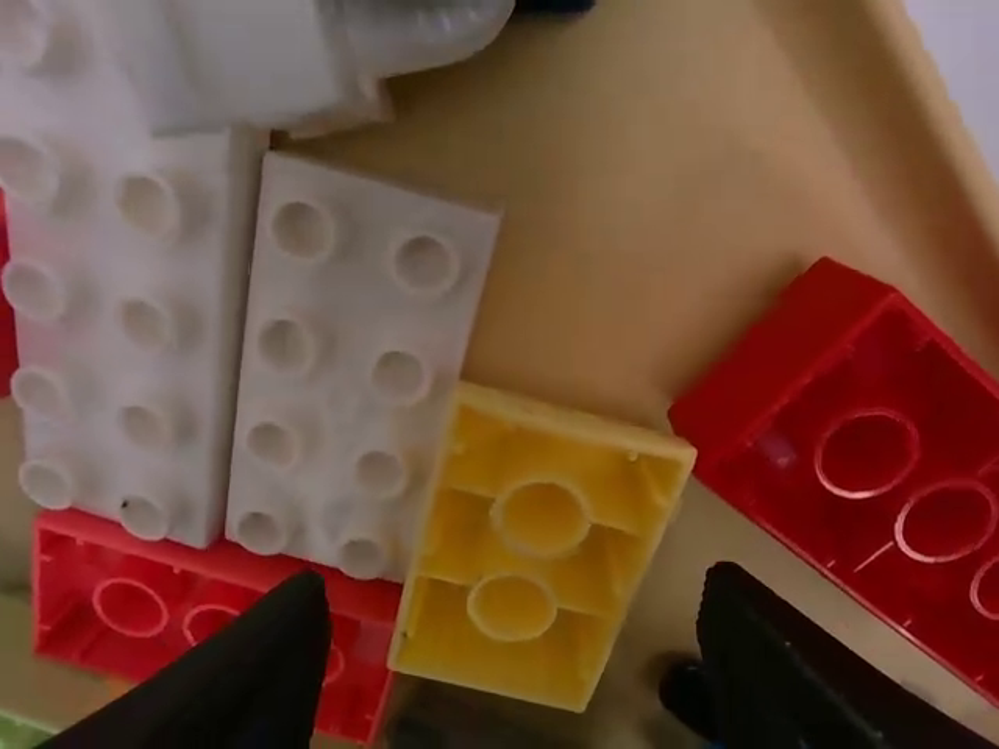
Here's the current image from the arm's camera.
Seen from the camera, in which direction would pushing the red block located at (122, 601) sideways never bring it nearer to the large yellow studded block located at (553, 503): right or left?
left

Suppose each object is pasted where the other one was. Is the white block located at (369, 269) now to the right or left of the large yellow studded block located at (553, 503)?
right

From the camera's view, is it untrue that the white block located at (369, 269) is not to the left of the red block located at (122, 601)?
no

